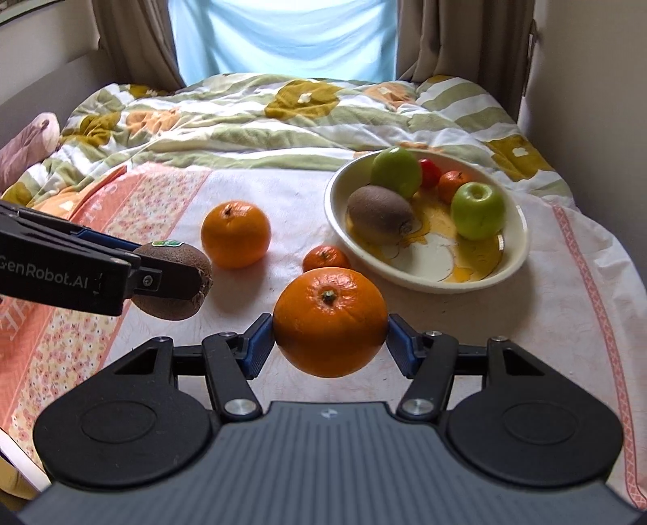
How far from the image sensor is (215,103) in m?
0.982

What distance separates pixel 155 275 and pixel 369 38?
1511 mm

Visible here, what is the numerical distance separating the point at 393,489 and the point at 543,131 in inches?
53.80

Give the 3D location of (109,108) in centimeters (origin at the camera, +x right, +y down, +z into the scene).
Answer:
(-94.6, -61.2, 94.9)

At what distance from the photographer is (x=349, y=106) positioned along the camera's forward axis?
810 mm

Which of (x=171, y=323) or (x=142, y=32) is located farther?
(x=142, y=32)

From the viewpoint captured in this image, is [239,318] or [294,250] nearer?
[239,318]

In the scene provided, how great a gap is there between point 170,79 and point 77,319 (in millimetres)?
1525

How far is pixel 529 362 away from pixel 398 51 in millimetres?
1368

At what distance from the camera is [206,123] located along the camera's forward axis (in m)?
0.875

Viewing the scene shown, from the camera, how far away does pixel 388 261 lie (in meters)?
0.256

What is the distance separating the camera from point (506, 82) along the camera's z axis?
3.390 ft

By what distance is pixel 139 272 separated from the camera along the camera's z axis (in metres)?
0.104

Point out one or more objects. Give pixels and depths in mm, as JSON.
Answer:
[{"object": "bowl", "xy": [521, 241], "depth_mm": 236}]

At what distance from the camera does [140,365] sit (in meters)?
0.072

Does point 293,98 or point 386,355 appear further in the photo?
point 293,98

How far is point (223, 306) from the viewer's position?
234 mm

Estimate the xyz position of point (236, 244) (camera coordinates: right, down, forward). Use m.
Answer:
(-0.072, -0.004, 0.234)
